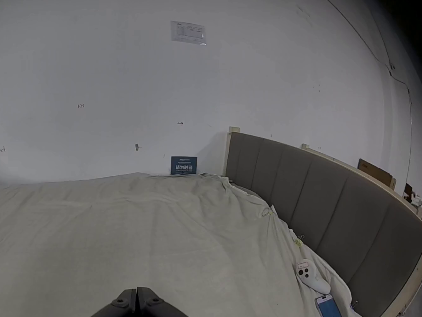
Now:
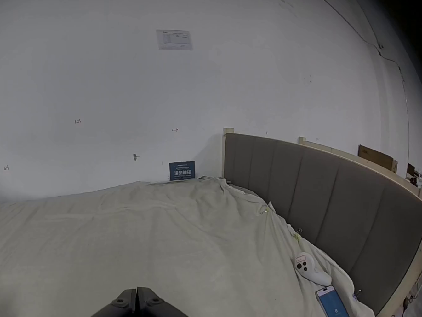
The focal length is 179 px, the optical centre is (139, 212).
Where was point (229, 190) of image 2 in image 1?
[231, 189]
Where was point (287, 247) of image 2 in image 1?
[289, 252]
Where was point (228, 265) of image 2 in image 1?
[231, 265]
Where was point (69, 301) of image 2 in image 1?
[64, 295]
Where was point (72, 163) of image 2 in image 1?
[72, 149]
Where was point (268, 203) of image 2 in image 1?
[270, 206]
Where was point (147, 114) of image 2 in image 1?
[153, 104]
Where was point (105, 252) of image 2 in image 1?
[103, 244]
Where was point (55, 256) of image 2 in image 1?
[50, 245]
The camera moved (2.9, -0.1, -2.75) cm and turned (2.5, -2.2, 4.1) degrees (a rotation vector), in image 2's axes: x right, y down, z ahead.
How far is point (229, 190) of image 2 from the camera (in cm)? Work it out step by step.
In image 1: (231, 189)
Lens distortion: too large to triangulate
Depth ≈ 81.6 cm
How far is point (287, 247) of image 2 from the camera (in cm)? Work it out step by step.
In image 1: (289, 252)
Lens distortion: too large to triangulate
Depth ≈ 41.7 cm
